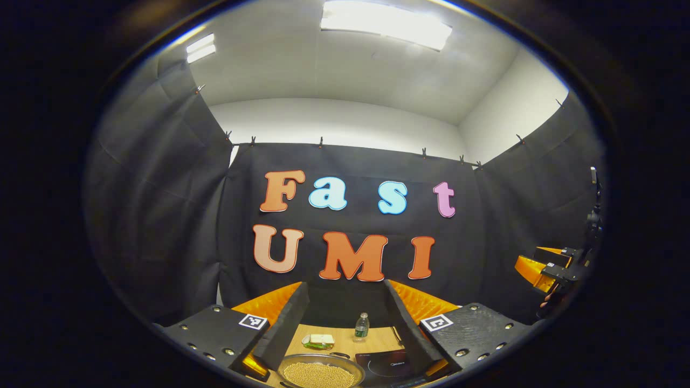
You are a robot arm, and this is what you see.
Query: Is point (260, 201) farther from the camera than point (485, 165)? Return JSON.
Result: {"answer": false}
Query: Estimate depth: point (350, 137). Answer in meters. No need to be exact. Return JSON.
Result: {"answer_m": 2.10}
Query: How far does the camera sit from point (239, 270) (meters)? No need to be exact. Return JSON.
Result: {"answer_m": 0.80}
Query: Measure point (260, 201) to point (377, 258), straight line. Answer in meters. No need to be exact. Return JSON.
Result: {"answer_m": 0.79}
